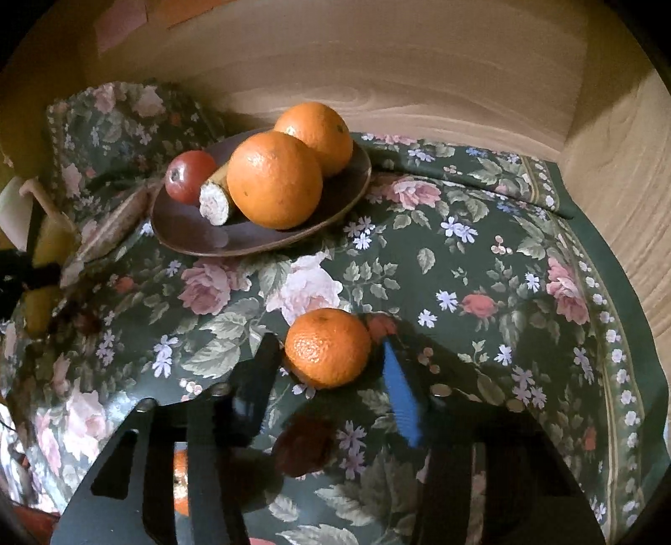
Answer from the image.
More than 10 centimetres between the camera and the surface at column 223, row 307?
yep

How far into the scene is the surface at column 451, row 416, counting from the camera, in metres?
about 0.063 metres

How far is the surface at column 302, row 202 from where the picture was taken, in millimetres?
about 142 millimetres

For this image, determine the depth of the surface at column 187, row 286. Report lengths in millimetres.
about 156 millimetres

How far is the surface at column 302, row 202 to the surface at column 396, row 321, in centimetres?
about 8.3 centimetres

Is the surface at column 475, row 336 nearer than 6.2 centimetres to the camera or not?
nope

